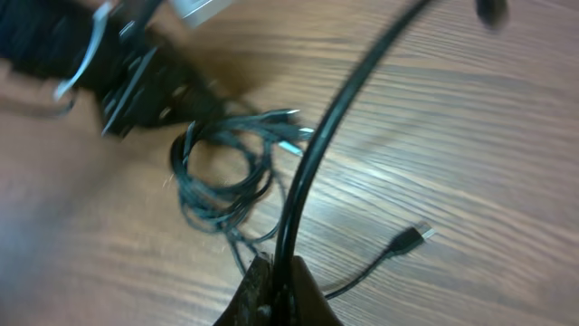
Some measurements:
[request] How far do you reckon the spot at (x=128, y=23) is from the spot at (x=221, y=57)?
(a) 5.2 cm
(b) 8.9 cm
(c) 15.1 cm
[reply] c
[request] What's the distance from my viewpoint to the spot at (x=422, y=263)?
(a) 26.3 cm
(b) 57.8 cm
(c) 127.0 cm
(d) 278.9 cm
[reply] a
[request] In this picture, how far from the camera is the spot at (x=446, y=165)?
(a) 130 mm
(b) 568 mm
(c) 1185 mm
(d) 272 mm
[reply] d
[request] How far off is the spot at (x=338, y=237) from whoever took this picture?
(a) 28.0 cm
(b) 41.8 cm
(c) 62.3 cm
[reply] a
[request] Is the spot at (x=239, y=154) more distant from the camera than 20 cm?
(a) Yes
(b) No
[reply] a
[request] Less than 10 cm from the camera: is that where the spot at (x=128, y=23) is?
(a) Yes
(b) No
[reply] b
